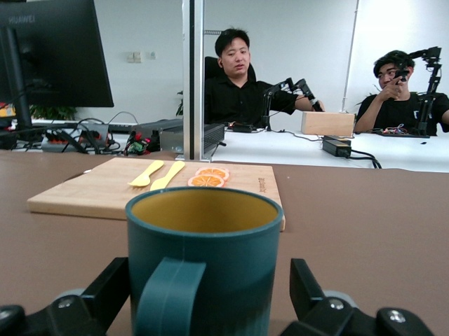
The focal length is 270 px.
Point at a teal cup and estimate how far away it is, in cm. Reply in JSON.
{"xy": [203, 243], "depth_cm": 10.5}
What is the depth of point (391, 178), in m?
0.550
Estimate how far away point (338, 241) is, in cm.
30.4
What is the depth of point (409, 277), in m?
0.245
